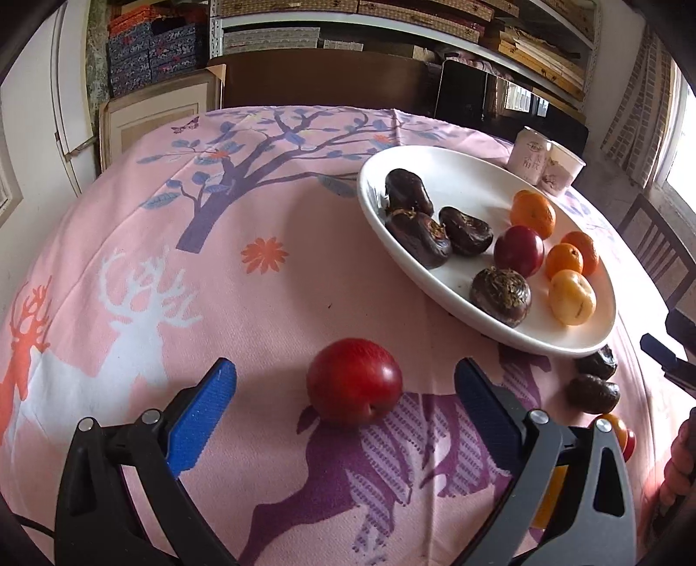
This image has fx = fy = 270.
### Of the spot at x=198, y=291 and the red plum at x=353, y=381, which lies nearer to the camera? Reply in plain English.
The red plum at x=353, y=381, I think.

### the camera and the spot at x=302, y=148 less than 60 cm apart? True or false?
True.

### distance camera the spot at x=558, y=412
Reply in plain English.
Roughly 12 cm from the viewpoint.

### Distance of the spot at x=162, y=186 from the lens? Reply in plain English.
Looks like 22 cm.

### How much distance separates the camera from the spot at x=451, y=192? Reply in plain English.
Maybe 25 cm.

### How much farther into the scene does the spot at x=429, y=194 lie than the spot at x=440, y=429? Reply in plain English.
Estimated 12 cm.

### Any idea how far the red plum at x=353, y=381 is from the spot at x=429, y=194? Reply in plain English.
About 20 cm, straight-line.

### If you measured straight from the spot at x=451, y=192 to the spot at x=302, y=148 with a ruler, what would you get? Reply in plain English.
Best guess: 19 cm.

